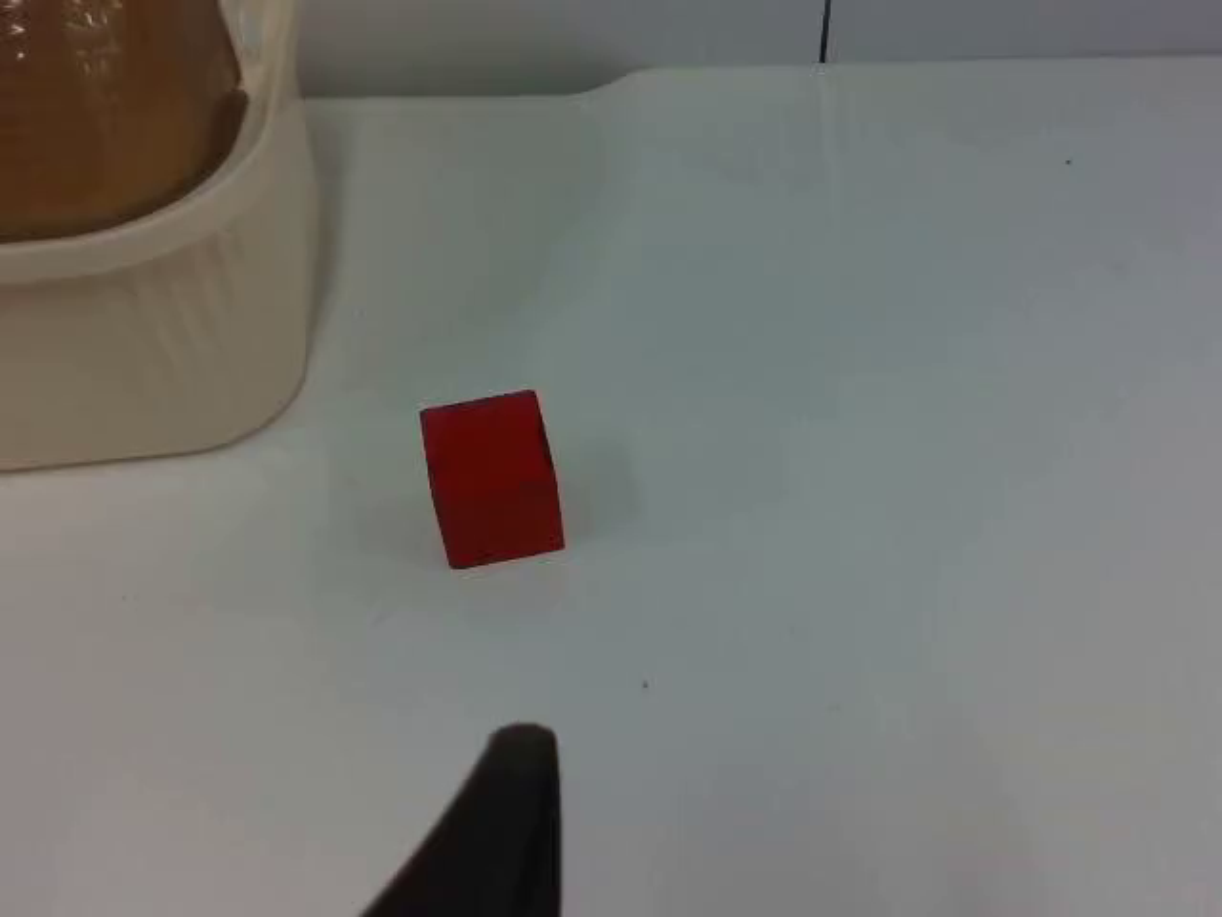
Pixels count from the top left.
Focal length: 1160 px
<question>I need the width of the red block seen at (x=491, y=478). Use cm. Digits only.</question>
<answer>4.9</answer>
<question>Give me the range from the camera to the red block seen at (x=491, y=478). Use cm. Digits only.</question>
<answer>44.9</answer>
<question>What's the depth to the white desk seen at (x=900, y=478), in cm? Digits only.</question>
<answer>50.5</answer>
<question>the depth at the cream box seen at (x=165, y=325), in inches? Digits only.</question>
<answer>18.6</answer>
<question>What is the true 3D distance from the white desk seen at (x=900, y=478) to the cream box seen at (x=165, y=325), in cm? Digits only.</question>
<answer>31.3</answer>
